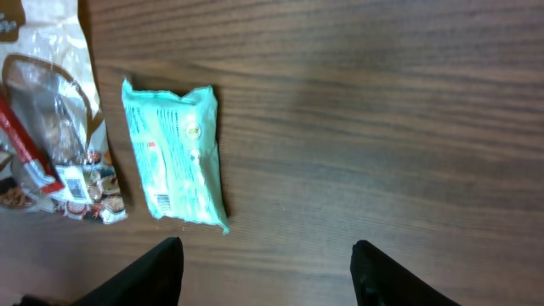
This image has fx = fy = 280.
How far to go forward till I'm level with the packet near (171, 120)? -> 4 inches.
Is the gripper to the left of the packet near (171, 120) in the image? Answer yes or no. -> no
